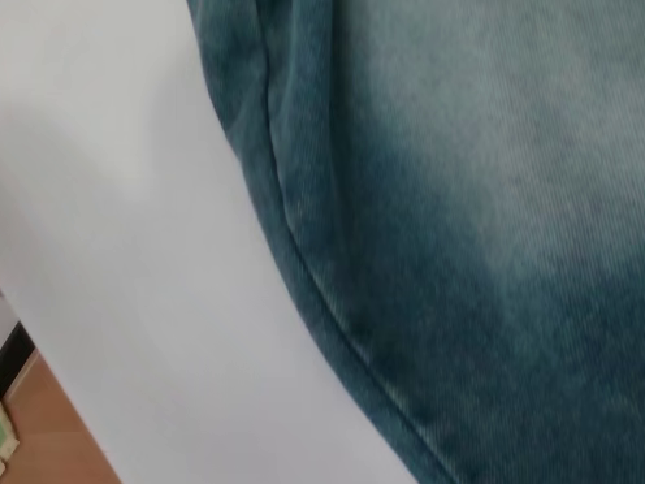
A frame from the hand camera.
<question>Of the two, point (70,174) and point (245,387), which one is farther back? Answer in a sentence.</question>
<answer>Measured from the camera, the farther of point (70,174) and point (245,387) is point (70,174).</answer>
<question>Please tell me whether point (576,259) or point (177,100) is farther from the camera. Answer in a sentence.</question>
<answer>In this photo, of point (576,259) and point (177,100), the more distant one is point (177,100).</answer>
<question>Which one is more distant from the lens: point (89,60) or point (233,76)? Answer in a sentence.</question>
<answer>In terms of distance to the camera, between point (89,60) and point (233,76) the larger belongs to point (89,60).</answer>
<question>how far between point (576,259) and point (143,281)
Use mm. No need to be exact. Tell me briefly.</question>
<answer>The 3D distance between point (576,259) and point (143,281) comes to 170 mm.</answer>
<question>What distance is there between point (177,100) and point (89,60) (mm)? No need to be exact. Answer in a sentence.</question>
<answer>The vector from point (177,100) to point (89,60) has a length of 64 mm.</answer>
<question>Give the depth of point (143,281) relative to the camera. Use mm. No need to be exact. Tell me briefly.</question>
<answer>The z-distance from the camera to point (143,281) is 309 mm.</answer>
<question>need distance point (245,387) to point (70,174)
Use mm. No need to be exact. Tell me briefly.</question>
<answer>Point (245,387) and point (70,174) are 138 mm apart.</answer>
